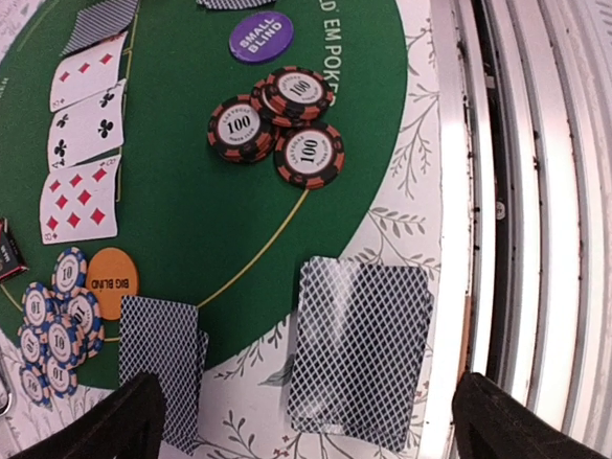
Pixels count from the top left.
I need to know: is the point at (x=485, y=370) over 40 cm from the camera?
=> No.
